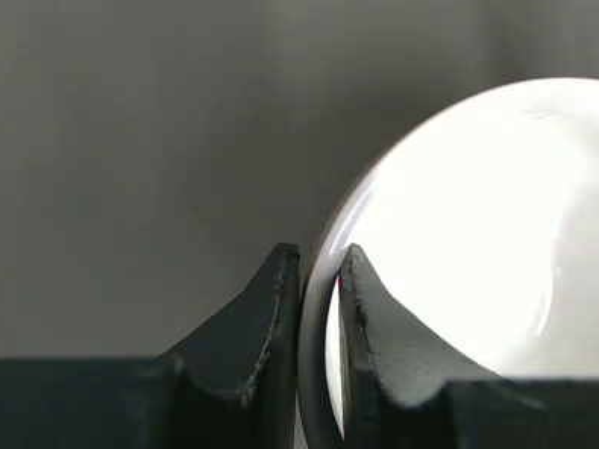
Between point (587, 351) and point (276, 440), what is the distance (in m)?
0.103

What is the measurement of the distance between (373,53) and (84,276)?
0.108m

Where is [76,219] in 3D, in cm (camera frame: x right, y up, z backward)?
(-6.4, 0.2, -17.3)

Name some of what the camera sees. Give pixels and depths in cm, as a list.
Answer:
- bowl (551, 243): 15.2 cm

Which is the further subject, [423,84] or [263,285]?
[423,84]

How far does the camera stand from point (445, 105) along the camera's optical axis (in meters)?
0.179

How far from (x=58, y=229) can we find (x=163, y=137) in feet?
0.132

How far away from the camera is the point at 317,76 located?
0.175m

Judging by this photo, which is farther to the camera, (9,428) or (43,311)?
(43,311)

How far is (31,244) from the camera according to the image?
0.567ft

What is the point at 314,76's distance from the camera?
0.573 ft

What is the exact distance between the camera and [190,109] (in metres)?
0.173

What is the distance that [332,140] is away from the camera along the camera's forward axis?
17.7 centimetres

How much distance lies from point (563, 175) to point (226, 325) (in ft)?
0.309

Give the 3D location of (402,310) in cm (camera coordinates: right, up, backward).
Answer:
(1.7, -1.4, -10.1)

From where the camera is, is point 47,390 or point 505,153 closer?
point 47,390

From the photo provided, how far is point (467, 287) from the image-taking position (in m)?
0.153

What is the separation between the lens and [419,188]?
141 millimetres
